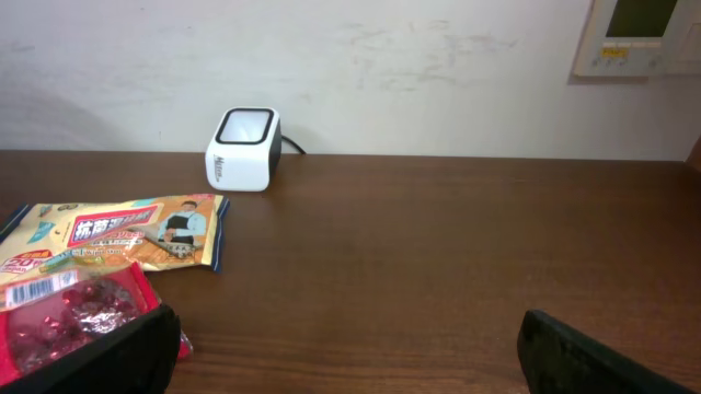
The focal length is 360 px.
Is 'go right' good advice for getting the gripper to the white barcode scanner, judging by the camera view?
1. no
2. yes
1.
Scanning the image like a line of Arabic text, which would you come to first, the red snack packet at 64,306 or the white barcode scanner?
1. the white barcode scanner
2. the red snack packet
1.
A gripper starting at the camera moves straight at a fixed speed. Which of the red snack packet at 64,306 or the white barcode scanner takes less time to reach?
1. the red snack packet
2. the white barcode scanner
1.
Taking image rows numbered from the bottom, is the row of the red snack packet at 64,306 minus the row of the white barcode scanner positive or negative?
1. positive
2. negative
2.
